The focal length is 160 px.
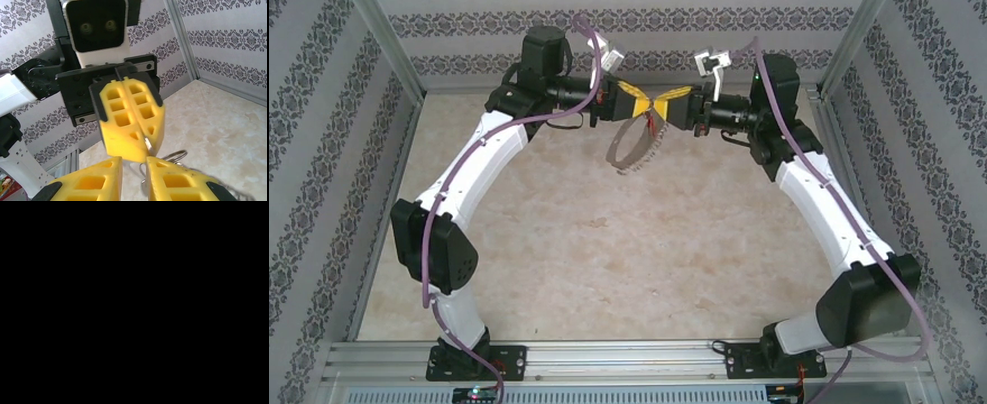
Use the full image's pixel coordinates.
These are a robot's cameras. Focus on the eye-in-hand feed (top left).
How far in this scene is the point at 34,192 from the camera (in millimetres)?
447

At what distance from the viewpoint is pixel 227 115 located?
57.7 centimetres

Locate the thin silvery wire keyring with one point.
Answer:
[177, 155]

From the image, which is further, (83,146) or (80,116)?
(83,146)

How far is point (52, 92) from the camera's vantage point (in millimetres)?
237

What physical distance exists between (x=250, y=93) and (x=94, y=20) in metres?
0.68

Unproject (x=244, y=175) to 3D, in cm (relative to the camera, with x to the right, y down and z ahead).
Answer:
(27.8, 18.2, 40.7)

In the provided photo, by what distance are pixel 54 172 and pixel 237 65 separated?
0.91 metres

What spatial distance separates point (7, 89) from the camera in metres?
0.25

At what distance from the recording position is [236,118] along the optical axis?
547 millimetres

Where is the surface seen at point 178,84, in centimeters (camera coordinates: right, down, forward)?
(24.6, -9.7, 89.5)

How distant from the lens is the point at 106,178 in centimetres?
6.8

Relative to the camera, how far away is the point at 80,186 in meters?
0.07

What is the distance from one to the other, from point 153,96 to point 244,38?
1.790 feet

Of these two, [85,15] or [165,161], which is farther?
[85,15]

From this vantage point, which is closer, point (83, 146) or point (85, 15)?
point (85, 15)

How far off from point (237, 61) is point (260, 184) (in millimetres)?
406

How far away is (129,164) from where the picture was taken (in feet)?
1.99
